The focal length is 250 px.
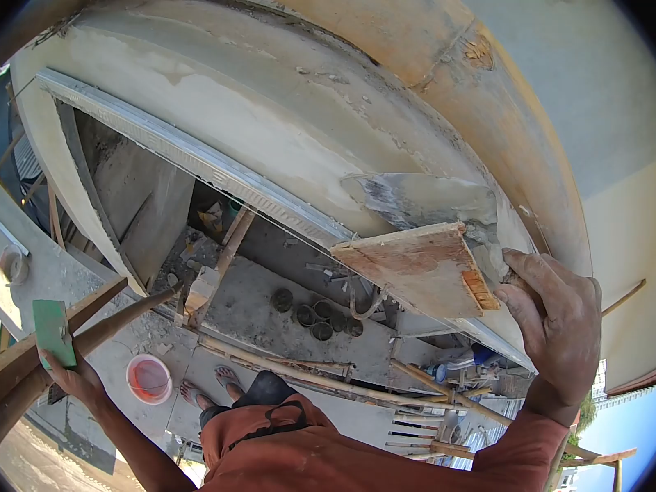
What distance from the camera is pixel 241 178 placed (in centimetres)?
22.6

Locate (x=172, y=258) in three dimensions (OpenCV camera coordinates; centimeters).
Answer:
(-141.8, 10.9, 199.6)

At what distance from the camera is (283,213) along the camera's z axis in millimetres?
259

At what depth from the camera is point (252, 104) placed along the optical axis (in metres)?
0.167

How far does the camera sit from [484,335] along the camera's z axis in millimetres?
437

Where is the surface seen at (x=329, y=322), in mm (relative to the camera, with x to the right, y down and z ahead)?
(17, 787, 2512)

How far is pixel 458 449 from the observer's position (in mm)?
1442

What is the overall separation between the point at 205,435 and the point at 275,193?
0.557 meters

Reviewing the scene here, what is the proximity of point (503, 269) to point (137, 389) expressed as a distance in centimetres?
134.2

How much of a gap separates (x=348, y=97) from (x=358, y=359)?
9.724ft

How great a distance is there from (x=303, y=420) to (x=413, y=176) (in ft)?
1.554

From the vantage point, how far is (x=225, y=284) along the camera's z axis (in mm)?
2304

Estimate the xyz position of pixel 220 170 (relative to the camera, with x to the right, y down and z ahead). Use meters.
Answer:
(-0.102, -0.072, 0.217)

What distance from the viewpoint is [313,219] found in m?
0.260

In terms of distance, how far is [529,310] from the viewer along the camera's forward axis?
15.1 cm

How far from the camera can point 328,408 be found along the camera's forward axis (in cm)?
136.9

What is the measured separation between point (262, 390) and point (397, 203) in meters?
0.768
